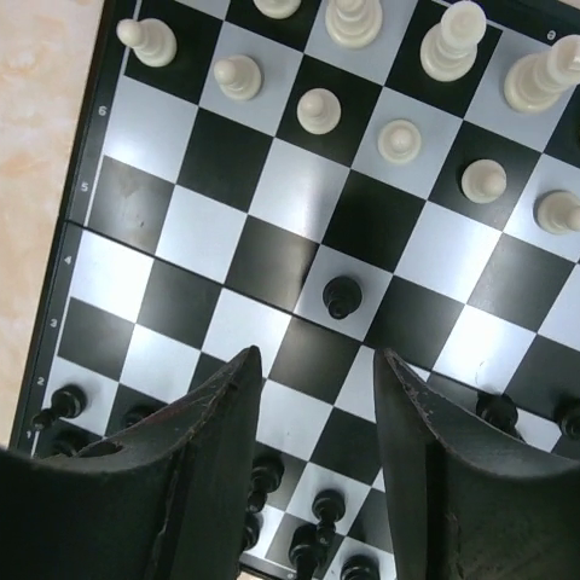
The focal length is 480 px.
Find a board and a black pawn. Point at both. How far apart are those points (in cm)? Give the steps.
Board: pixel (210, 218), depth ≈ 19.1 cm
Black pawn: pixel (342, 296), depth ≈ 18.0 cm
Difference across the image ≈ 6.2 cm
Depth difference = 19.1 - 18.0 = 1.1 cm
Distance = √(difference across the image² + depth difference²) = √(6.2² + 1.1²) = 6.3 cm
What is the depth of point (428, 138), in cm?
17.5
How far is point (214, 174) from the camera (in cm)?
18.6
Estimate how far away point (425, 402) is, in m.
0.099
